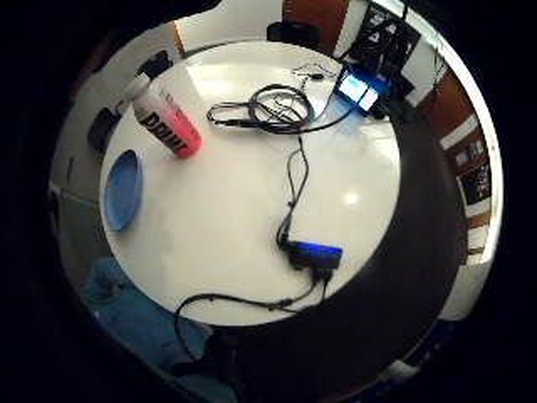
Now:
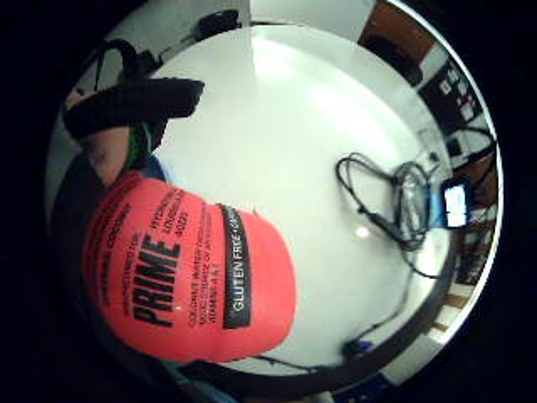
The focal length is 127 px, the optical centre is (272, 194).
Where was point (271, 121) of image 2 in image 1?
hidden
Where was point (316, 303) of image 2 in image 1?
[207, 190]
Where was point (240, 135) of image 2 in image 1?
hidden
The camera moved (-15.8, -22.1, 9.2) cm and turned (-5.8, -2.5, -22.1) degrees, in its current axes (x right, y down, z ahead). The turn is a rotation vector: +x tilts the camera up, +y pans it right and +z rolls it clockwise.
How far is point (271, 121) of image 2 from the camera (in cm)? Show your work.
Match in image 1: hidden, so can't triangulate
Depth by eye ≈ 16.4 cm
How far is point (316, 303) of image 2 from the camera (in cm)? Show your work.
Match in image 1: (207, 190)
Lens distortion: too large to triangulate
Depth by eye ≈ 13.2 cm
